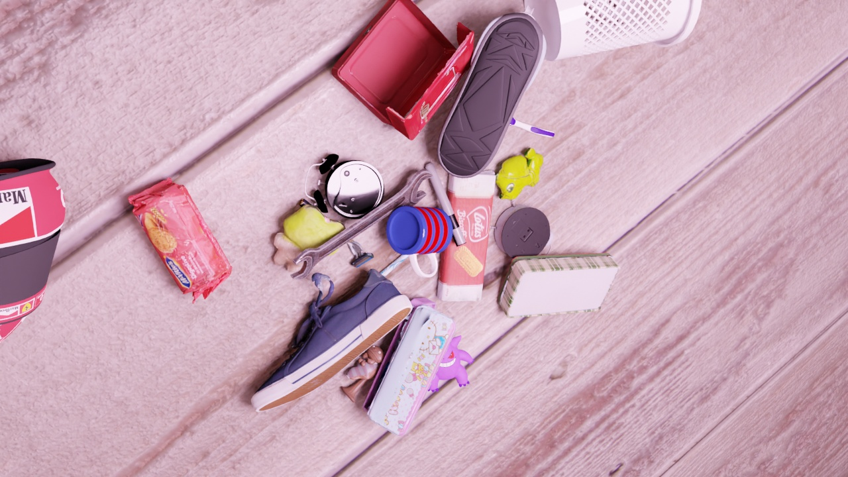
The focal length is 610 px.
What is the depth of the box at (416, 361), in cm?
100.4
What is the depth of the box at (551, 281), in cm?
108.8
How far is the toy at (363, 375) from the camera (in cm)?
102.4
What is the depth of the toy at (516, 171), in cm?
102.9
